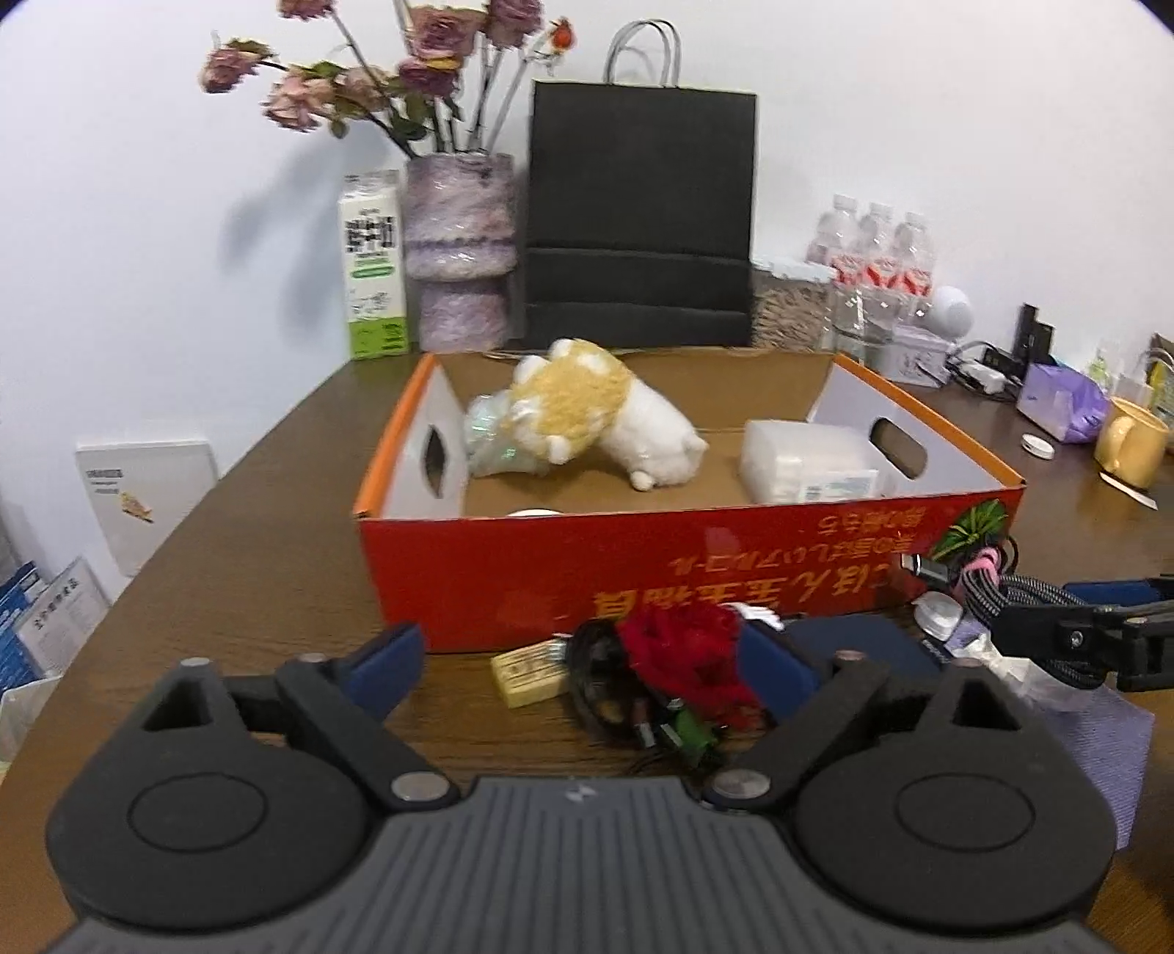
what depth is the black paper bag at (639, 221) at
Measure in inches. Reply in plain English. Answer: The z-distance from the camera to the black paper bag at (639, 221) is 21.9 in.
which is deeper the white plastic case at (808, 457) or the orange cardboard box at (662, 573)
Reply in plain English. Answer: Seen from the camera, of the white plastic case at (808, 457) and the orange cardboard box at (662, 573) the further one is the white plastic case.
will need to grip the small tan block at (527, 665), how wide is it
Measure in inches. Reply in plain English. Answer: For the small tan block at (527, 665), the width is 1.1 in.
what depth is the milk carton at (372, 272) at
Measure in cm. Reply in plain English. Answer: Seen from the camera, the milk carton at (372, 272) lies at a depth of 58.8 cm.
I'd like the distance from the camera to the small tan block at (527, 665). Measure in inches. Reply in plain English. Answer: The small tan block at (527, 665) sits 8.3 in from the camera.
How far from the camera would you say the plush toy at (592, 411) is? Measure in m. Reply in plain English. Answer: The range from the camera to the plush toy at (592, 411) is 0.318 m.
